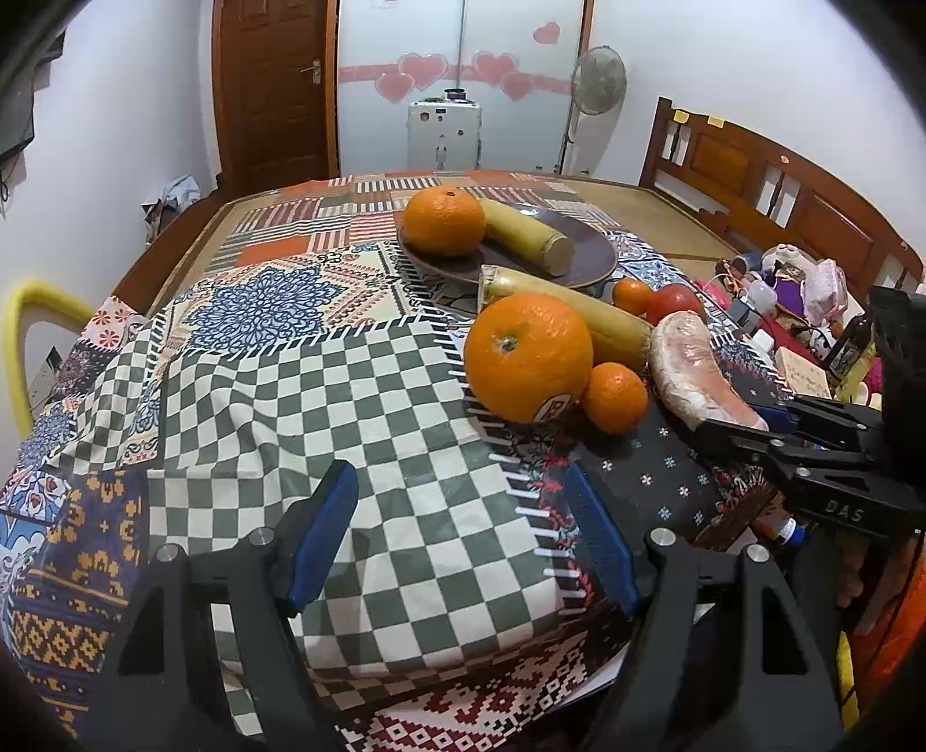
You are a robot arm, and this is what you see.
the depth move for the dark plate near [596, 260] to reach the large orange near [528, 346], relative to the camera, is closer
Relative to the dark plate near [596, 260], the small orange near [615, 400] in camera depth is closer.
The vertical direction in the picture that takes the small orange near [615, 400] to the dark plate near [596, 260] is up.
